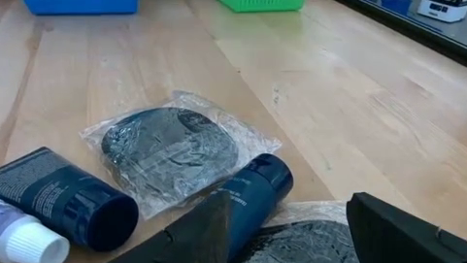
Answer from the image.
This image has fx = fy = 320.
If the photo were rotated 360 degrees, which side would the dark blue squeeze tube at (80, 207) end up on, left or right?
left
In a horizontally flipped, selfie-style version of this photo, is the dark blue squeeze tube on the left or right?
right
